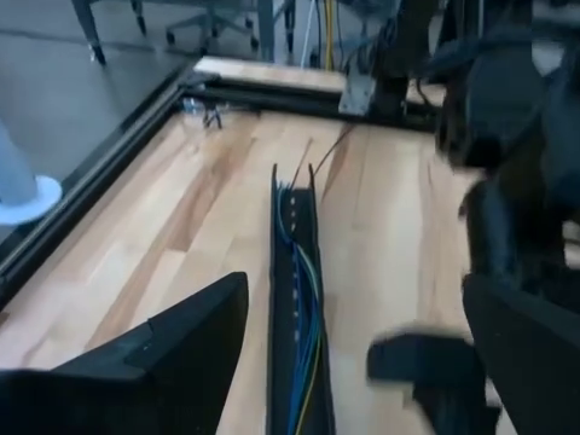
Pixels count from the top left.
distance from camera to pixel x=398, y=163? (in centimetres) About 60.0 cm
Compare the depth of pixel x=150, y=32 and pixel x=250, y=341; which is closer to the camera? Pixel x=250, y=341
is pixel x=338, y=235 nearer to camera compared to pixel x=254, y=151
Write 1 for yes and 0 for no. 1
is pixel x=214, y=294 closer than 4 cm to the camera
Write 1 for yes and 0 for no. 0
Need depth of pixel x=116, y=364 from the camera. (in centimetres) About 6.1 cm
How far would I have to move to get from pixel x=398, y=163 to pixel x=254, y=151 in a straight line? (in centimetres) About 22.6 cm
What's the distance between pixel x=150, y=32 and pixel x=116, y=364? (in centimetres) About 364.3 cm
